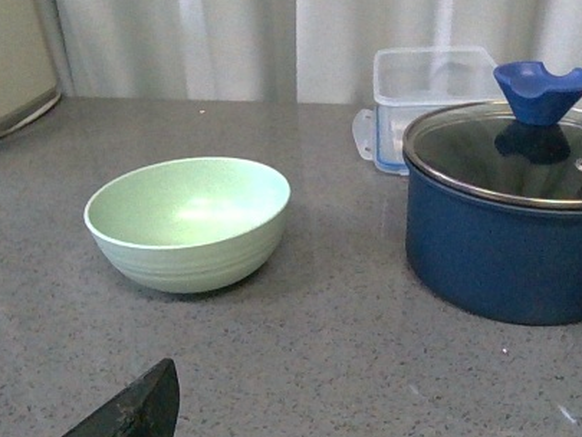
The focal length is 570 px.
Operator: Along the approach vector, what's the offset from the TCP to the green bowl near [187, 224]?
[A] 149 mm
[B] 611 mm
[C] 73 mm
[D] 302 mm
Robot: D
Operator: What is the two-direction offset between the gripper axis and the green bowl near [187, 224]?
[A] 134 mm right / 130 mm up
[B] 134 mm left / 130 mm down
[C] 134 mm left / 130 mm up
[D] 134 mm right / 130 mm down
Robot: B
